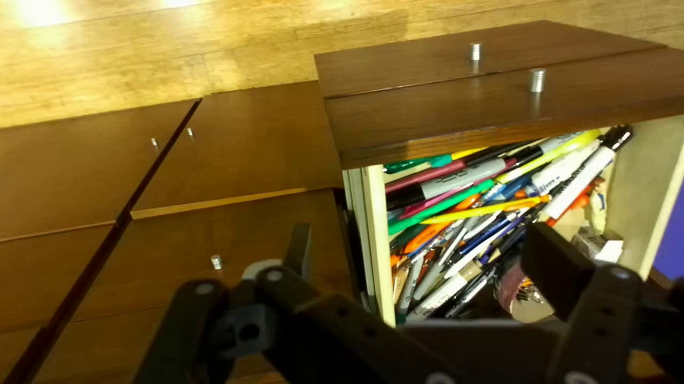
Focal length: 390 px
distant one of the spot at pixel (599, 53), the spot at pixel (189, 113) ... the spot at pixel (189, 113)
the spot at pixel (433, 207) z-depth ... 0.423 m
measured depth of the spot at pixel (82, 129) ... 1.136 m
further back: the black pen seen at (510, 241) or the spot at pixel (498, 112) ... the black pen seen at (510, 241)
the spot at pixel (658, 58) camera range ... 0.367 m
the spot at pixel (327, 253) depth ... 0.545 m
